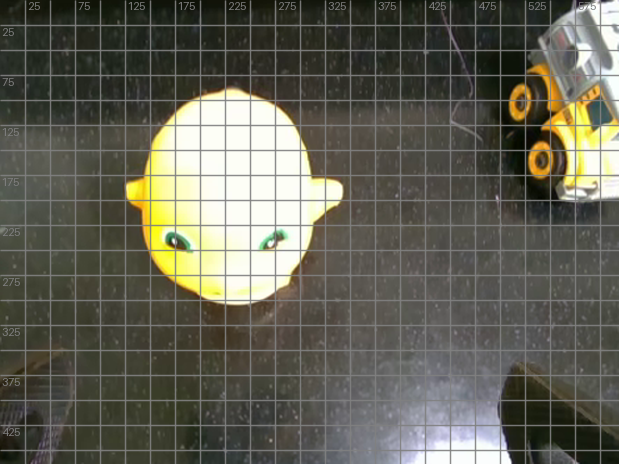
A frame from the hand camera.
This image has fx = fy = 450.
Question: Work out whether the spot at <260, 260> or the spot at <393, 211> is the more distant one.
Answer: spot at <393, 211>

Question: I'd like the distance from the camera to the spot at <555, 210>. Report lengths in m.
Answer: 0.297

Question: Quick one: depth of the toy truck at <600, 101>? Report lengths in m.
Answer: 0.255

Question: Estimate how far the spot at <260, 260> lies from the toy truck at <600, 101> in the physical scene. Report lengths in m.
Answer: 0.218

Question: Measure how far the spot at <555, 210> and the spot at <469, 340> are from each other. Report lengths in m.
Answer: 0.103

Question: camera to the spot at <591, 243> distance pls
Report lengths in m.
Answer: 0.293

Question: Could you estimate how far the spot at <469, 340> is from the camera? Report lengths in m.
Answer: 0.263

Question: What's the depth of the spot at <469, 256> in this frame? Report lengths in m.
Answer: 0.281

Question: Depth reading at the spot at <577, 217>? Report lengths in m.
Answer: 0.298

